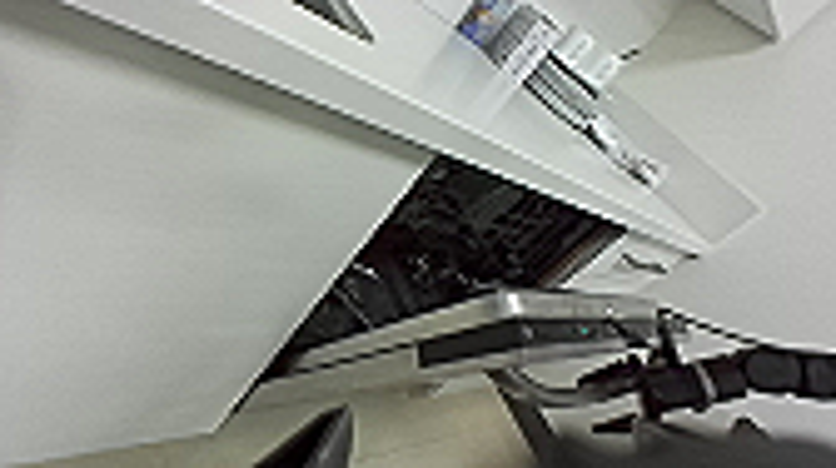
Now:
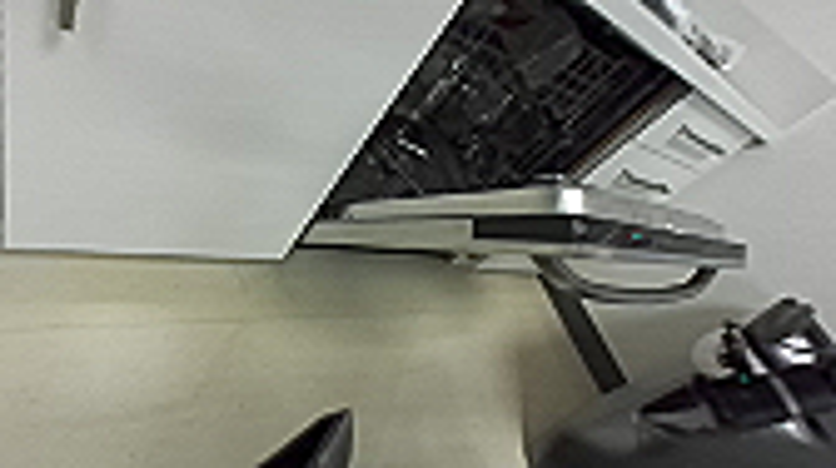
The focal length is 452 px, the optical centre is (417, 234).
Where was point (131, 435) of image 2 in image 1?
out of view
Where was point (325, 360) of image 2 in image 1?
out of view
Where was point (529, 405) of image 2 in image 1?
out of view
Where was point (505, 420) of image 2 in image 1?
out of view
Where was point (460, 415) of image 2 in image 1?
out of view
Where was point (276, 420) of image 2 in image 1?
out of view
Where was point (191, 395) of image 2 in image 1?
out of view
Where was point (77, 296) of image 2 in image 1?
out of view
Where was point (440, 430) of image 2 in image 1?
out of view
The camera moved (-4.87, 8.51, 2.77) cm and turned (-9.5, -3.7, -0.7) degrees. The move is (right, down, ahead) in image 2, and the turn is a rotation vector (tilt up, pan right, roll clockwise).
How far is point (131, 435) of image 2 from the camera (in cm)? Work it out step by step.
Match in image 1: out of view, so can't triangulate
Estimated depth ≈ 74.8 cm
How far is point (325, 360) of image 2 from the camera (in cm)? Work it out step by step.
Match in image 1: out of view, so can't triangulate
Estimated depth ≈ 103.3 cm
